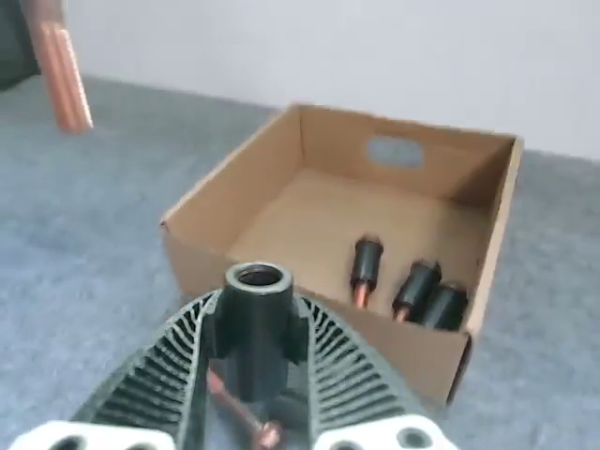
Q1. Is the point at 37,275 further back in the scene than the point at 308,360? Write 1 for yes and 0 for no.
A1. 1

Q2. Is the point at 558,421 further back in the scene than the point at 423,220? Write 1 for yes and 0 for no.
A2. 0

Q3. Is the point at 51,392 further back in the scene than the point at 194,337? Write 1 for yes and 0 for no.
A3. 1

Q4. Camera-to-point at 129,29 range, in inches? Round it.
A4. 22

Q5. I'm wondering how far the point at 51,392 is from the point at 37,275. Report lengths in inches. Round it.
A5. 5

